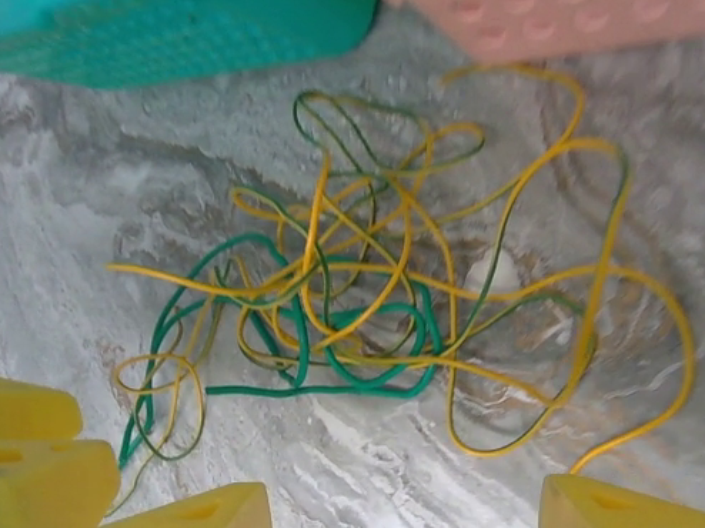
Placing a thin print of this photo face up on a lightbox and looking down, which side would the pink basket at (x=508, y=4) appear on: left or right?

right

Which way, right or left, is the correct direction to pan the camera to centre the pink basket at (x=508, y=4)?

right

